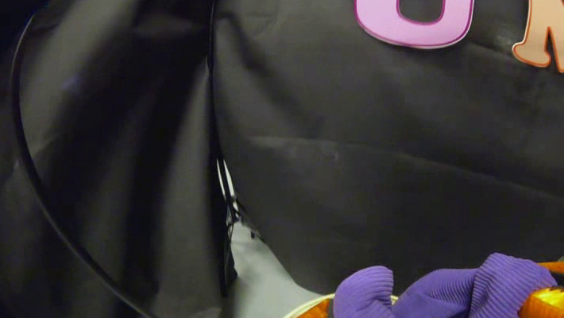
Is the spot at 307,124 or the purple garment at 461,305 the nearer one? the purple garment at 461,305
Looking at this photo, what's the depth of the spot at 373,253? approximately 59.9 centimetres
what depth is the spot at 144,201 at approximately 47.8 centimetres
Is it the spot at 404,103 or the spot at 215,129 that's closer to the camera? the spot at 404,103
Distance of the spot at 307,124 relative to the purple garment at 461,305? approximately 50.5 centimetres
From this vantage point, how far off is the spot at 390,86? approximately 47.0 centimetres
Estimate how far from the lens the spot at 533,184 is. approximately 37.7 centimetres
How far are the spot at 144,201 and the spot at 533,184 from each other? approximately 88.8 centimetres
